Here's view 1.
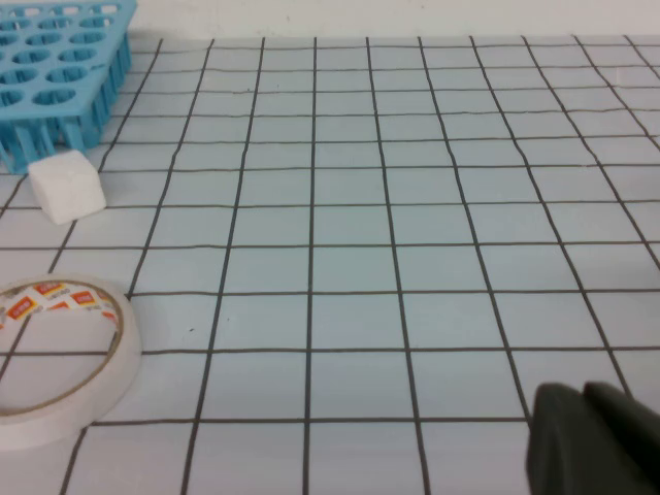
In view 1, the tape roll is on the left.
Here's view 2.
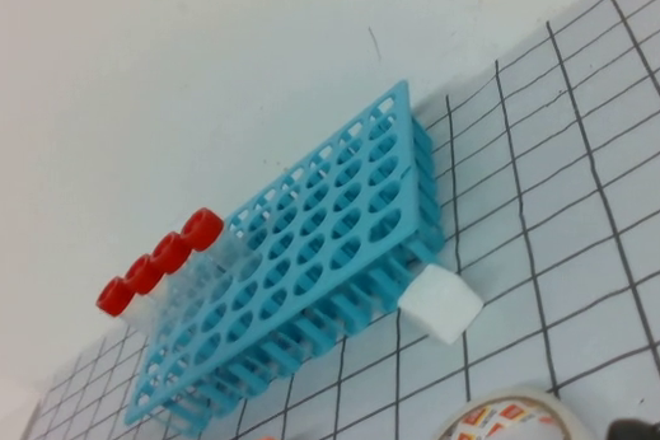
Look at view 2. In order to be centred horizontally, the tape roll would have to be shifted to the left.
